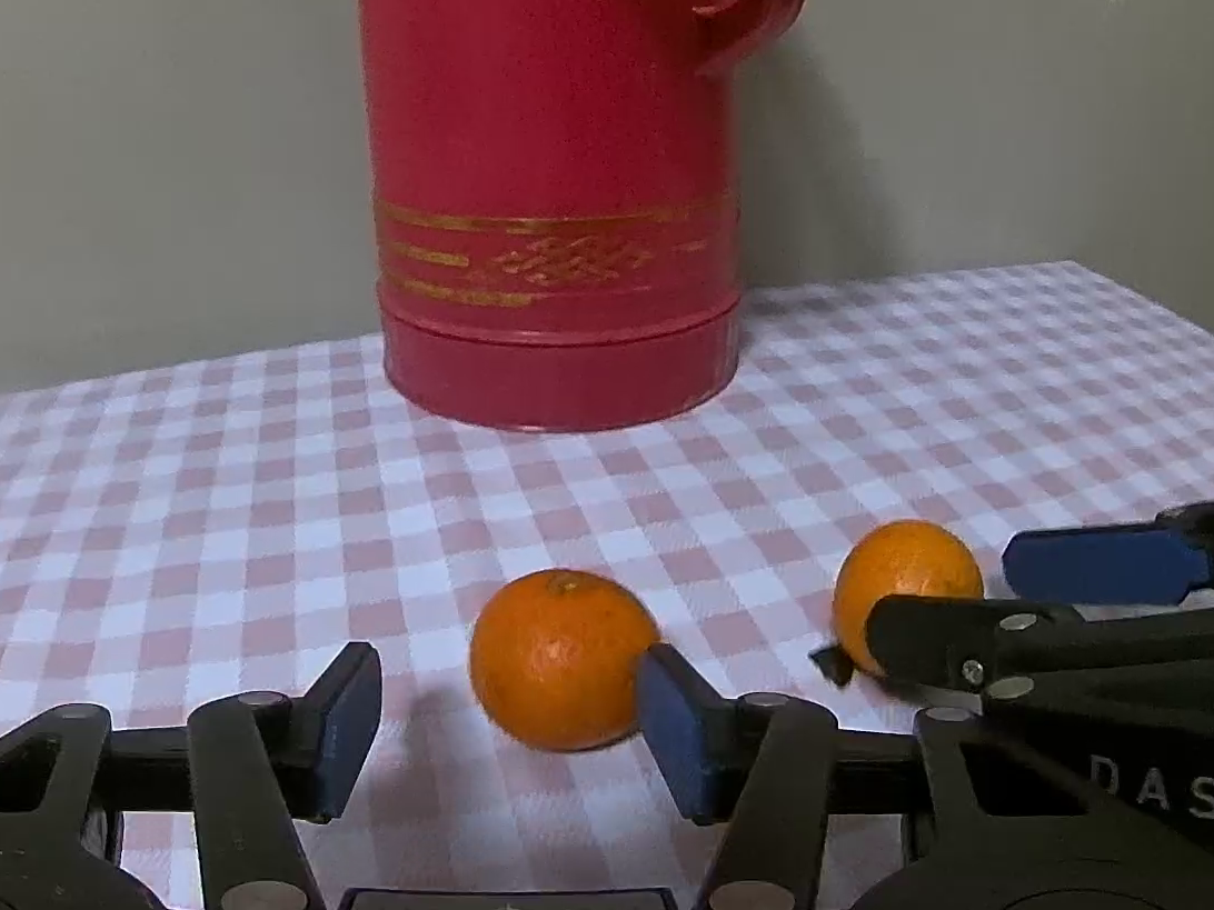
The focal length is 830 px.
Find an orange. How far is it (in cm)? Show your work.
Position in the image: (561, 639)
Opposite edges: (534, 746), (583, 572)
Size in the image = √((583 − 534)² + (746 − 572)²) = 181 px
Actual size ≈ 3.9 cm
Depth = focal length × actual size ÷ size in the image = 830 × 3.9 ÷ 181 = 17.9 cm
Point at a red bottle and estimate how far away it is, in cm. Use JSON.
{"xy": [555, 28], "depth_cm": 23.7}
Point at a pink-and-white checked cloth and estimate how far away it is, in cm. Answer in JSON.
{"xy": [148, 545], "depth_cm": 25.1}
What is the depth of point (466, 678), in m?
0.20
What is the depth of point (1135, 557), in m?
0.14
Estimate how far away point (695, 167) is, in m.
0.28
